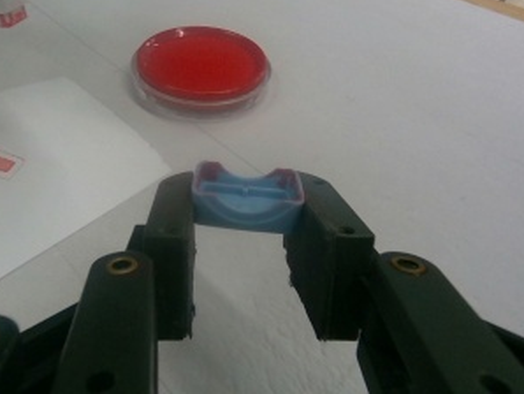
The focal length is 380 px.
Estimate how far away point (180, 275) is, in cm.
6.4
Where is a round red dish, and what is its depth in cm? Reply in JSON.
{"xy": [201, 65], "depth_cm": 21.7}
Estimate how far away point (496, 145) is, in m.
0.20
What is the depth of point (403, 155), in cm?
19.4
